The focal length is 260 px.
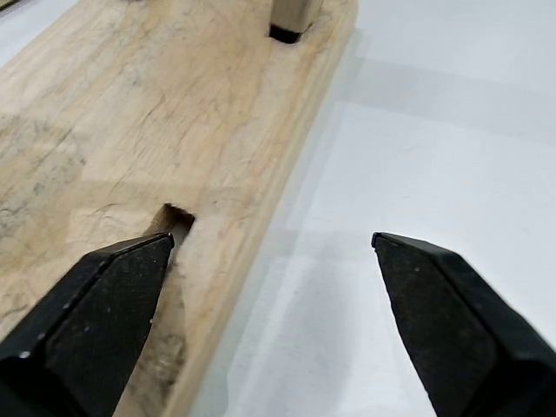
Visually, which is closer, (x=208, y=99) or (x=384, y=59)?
(x=208, y=99)

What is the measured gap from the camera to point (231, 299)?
3.81 inches

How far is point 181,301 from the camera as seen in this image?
0.089m

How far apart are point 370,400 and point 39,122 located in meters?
0.178

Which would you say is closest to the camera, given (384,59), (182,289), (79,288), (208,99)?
(79,288)

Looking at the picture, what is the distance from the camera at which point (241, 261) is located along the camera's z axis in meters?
0.097

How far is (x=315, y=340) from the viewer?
104 millimetres

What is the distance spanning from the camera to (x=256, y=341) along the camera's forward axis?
104 millimetres

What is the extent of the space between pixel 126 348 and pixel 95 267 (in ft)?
0.080

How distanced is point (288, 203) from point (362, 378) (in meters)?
0.078

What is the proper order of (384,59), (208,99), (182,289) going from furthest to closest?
(384,59)
(208,99)
(182,289)

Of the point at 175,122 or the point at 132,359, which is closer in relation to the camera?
the point at 132,359

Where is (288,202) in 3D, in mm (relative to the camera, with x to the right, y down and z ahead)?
(6, -11, 127)

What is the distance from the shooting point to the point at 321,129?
14.3cm

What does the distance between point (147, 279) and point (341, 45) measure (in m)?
0.154

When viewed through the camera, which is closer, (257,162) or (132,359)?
(132,359)

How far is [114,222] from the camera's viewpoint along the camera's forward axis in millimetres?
99

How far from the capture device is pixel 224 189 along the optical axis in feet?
0.335

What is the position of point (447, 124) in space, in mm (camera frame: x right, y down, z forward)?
(95, -56, 146)

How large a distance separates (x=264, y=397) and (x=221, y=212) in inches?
2.74

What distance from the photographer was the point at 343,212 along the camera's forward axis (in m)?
0.126

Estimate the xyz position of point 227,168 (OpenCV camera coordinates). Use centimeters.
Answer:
(-2.0, -2.2, 10.6)

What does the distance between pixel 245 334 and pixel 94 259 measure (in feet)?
0.201
